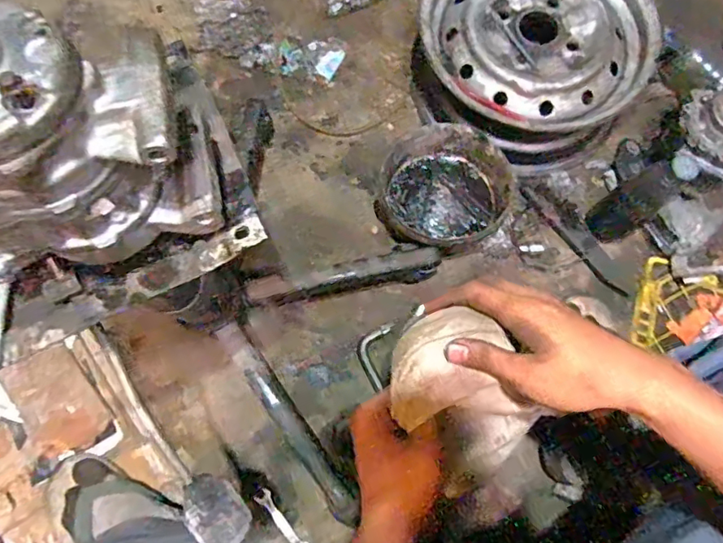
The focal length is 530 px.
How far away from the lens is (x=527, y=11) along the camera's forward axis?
768 mm

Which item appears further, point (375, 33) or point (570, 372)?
point (375, 33)

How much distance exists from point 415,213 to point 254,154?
27.2 cm

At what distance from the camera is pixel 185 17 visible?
90.3 centimetres

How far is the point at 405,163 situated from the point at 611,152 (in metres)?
0.336

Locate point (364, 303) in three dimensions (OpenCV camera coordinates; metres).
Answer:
(0.007, 0.047, 0.790)

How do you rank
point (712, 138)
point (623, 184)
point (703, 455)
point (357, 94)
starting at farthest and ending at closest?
point (357, 94) > point (623, 184) > point (712, 138) > point (703, 455)

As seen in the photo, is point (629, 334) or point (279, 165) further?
point (279, 165)

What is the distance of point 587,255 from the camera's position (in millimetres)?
792

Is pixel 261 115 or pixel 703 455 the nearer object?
pixel 703 455

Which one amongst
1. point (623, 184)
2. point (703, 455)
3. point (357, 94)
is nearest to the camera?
point (703, 455)

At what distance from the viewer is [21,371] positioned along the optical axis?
0.746m

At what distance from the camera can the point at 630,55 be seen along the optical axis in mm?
763

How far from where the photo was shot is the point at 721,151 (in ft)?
2.329

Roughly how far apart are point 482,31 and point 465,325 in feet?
1.808

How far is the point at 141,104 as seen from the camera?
28.7 centimetres

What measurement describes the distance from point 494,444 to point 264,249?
456mm

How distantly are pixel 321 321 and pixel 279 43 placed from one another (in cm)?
48.9

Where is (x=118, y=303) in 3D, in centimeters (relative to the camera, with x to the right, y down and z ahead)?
(-16.9, 2.2, 38.7)

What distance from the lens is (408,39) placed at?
3.001ft

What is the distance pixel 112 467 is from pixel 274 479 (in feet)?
0.684

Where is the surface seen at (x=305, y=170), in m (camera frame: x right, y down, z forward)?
(-0.087, -0.163, 0.860)

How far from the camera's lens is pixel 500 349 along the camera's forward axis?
370mm
